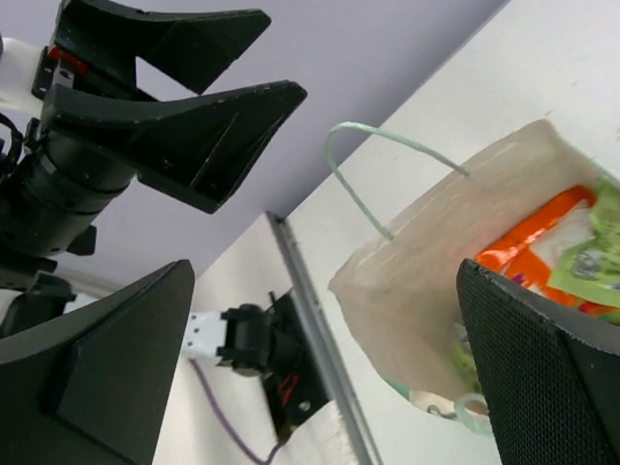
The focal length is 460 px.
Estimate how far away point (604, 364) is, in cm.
7.0
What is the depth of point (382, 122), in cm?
84.8
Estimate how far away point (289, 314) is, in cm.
73.1
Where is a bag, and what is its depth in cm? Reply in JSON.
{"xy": [394, 284], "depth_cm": 39.1}
